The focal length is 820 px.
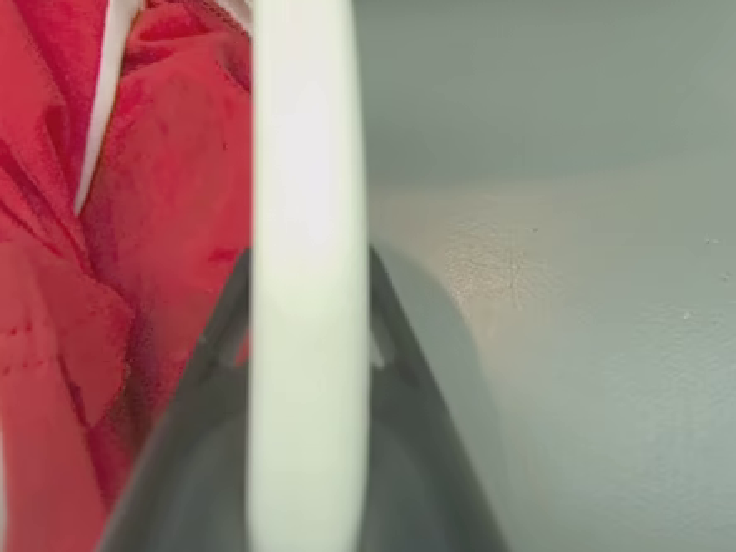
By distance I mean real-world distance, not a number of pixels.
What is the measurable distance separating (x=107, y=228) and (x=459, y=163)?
11.4 cm

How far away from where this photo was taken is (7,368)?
110mm

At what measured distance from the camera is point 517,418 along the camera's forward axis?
223mm

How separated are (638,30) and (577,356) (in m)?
0.096

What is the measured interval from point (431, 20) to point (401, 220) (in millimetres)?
63

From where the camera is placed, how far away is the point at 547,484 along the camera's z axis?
21.9 centimetres

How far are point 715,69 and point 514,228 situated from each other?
0.072 m

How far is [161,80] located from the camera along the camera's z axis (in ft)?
0.520

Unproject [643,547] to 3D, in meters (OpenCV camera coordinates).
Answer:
(0.070, 0.068, 0.211)

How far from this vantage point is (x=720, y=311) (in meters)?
0.220

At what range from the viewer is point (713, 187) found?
0.739ft

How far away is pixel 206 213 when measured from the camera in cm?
14.8

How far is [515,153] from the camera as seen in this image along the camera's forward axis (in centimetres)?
23.6

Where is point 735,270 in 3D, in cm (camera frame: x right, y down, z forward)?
(9.8, -0.2, 22.1)

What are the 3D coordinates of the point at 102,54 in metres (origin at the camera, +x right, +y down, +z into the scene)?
(-0.056, -0.047, 0.168)

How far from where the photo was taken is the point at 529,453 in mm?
221

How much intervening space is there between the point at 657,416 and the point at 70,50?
6.63 inches

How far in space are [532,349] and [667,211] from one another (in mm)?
53
